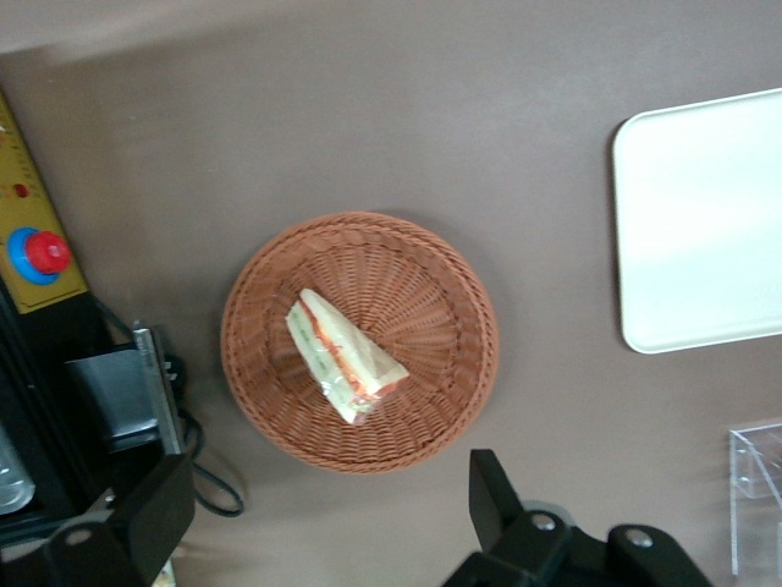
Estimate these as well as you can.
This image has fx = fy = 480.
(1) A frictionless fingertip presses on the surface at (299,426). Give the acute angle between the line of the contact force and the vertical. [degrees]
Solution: approximately 59 deg
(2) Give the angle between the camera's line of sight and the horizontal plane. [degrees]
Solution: approximately 76 deg
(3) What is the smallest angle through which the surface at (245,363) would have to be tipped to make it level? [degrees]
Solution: approximately 61 deg
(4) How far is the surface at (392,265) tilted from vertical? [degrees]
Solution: approximately 83 deg
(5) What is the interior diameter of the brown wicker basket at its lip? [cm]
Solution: approximately 27.4 centimeters
